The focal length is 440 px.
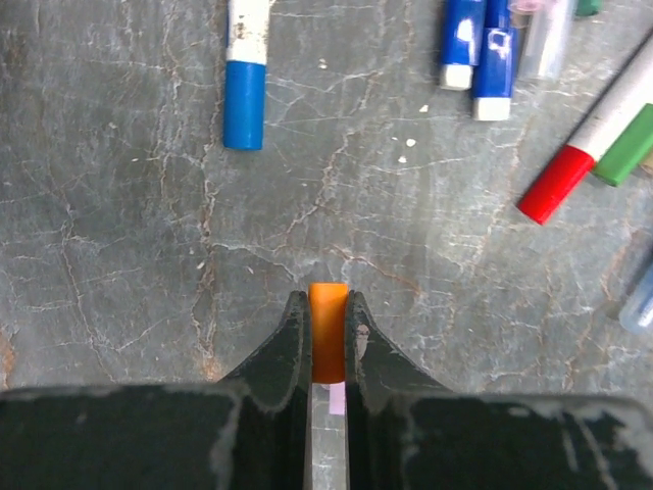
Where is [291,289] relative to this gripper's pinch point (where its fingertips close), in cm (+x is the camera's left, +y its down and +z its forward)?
(1.7, 0.0, 4.3)

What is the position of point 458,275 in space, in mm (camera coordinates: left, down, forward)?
(-56, 13, 185)

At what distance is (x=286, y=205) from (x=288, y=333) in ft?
0.284

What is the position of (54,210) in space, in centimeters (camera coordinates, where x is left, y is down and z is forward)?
(11.7, -1.5, 19.1)

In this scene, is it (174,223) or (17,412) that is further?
(174,223)

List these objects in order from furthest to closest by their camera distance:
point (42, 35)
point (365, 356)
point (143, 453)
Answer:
1. point (42, 35)
2. point (365, 356)
3. point (143, 453)

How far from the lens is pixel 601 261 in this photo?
179 millimetres

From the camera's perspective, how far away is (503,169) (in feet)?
0.567

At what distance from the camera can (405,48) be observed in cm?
16.4

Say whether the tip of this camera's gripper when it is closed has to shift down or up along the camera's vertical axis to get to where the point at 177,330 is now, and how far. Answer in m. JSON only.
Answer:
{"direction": "down", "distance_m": 0.020}

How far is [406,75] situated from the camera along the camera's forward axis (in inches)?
6.56

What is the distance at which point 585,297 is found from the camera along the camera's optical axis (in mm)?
184

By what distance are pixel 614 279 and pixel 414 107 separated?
0.110 m

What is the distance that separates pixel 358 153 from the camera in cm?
17.5

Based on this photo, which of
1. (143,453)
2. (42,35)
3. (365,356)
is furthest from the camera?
(42,35)

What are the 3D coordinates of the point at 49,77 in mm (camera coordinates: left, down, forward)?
(110, -67, 176)

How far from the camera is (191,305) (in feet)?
0.649

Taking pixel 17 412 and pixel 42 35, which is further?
pixel 42 35

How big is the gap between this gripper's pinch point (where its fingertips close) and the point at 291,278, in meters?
0.045

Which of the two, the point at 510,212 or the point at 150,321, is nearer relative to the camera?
the point at 510,212

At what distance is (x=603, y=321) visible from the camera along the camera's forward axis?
18.6 centimetres

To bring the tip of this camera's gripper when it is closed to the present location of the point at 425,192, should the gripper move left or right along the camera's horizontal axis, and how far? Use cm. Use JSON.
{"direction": "right", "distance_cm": 3.8}

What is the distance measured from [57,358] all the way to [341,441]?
0.140 meters

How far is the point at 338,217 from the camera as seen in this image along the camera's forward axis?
18.3 centimetres

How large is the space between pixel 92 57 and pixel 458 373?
201mm

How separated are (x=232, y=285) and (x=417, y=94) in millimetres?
110

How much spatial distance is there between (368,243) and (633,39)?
4.87 inches
